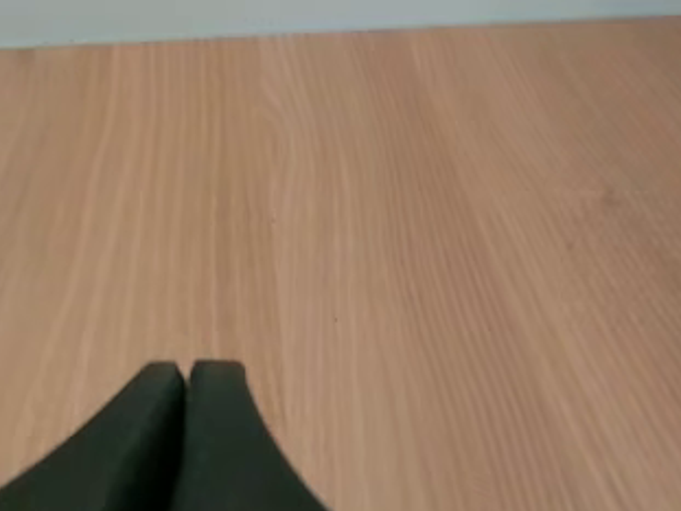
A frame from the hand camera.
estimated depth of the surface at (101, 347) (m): 0.295
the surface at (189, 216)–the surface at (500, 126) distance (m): 0.157
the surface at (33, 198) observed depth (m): 0.359
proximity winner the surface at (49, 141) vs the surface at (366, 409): surface at (366, 409)
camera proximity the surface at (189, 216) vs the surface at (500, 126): surface at (189, 216)
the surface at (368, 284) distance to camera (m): 0.324
